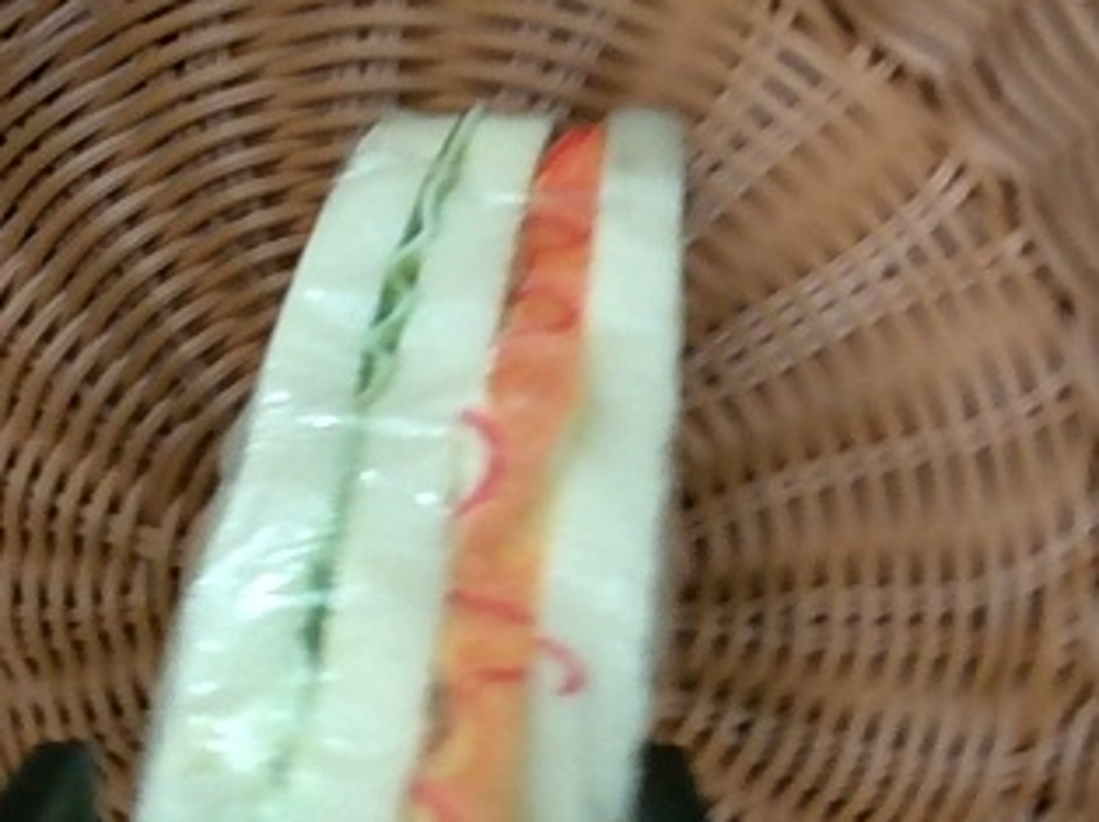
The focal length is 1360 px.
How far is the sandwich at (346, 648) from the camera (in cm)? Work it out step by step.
Actual span ≈ 5.2 cm
Opposite edges: (179, 604), (646, 727)
Span in pixels = √((646 - 179)² + (727 - 604)²) = 483 px
Distance = focal length · actual span / span in pixels = 1360 · 5.2 / 483 = 14.6 cm
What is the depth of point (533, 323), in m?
0.169
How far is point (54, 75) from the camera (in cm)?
21.6
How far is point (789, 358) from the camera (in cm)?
20.9
